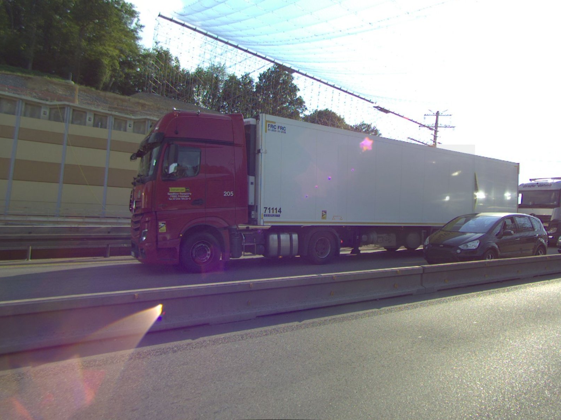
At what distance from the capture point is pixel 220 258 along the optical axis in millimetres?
10471

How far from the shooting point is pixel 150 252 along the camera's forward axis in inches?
308

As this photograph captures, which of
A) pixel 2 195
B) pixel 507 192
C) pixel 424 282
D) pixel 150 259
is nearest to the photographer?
pixel 424 282

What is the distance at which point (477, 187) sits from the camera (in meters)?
14.5

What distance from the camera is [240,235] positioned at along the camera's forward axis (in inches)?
360

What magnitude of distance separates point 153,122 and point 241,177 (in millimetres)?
2507

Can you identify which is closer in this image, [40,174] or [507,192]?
[507,192]

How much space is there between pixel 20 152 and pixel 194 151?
43.9m

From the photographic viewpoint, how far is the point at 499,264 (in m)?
8.41

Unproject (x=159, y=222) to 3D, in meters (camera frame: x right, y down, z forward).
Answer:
(-2.79, 0.27, 7.91)

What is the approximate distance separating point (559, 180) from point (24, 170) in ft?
168

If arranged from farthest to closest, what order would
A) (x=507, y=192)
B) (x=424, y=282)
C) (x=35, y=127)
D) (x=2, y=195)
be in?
(x=35, y=127)
(x=2, y=195)
(x=507, y=192)
(x=424, y=282)

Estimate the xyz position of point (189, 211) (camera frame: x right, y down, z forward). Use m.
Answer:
(-2.19, 0.04, 8.26)

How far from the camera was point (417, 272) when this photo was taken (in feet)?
22.2

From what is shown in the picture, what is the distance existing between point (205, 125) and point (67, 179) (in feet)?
142

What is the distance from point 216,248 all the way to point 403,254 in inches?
290

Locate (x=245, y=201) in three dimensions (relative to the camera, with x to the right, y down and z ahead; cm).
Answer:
(-93, -23, 927)

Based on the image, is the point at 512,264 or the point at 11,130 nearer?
the point at 512,264

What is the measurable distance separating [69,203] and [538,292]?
4835 cm

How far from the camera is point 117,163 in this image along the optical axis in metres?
46.9

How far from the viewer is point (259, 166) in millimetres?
9135

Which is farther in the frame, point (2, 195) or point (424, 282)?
point (2, 195)

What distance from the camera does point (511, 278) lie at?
26.8ft
